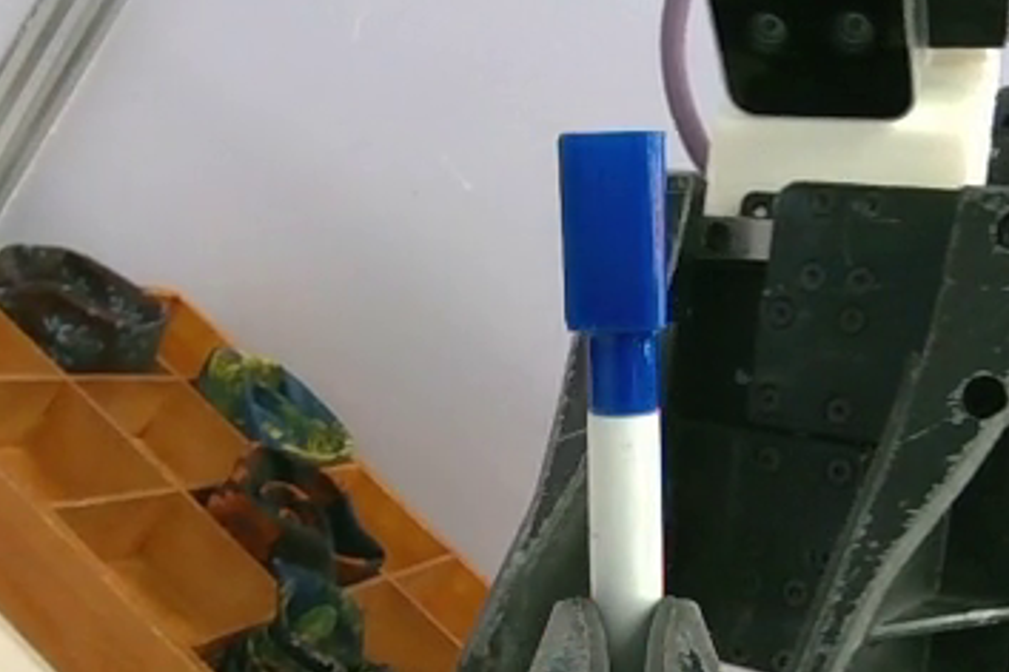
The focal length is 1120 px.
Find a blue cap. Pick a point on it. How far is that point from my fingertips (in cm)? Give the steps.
Where the fingertips would meet: pixel (632, 625), depth ≈ 14.9 cm
Blue cap: pixel (611, 172), depth ≈ 12.4 cm
Forward = object depth - fingertip depth = 12.4 - 14.9 = -2.5 cm
Right of the fingertips ≈ -0.2 cm
Down from the fingertips ≈ -5.4 cm
Total distance = √(forward² + right² + down²) = √((-2.5)² + (-0.2)² + (-5.4)²) = 6.0 cm
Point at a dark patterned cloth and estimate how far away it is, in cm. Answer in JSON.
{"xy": [98, 326], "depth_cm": 55.6}
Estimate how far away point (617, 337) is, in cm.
12.9
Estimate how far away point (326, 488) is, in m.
0.583
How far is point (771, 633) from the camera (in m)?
0.227
